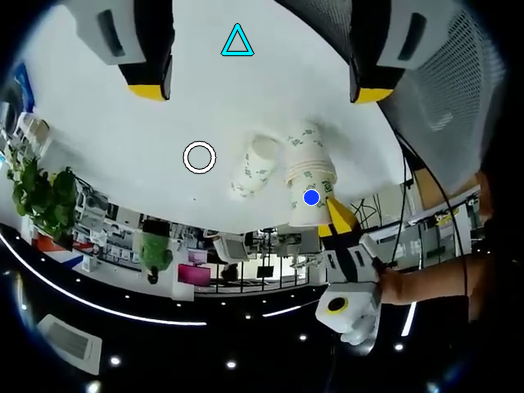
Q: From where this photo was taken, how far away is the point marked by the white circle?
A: About 36.6 centimeters
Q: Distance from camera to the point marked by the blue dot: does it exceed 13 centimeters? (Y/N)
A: Y
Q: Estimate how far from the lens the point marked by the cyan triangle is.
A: About 14.3 centimeters
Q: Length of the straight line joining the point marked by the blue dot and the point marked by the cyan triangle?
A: About 20.9 centimeters
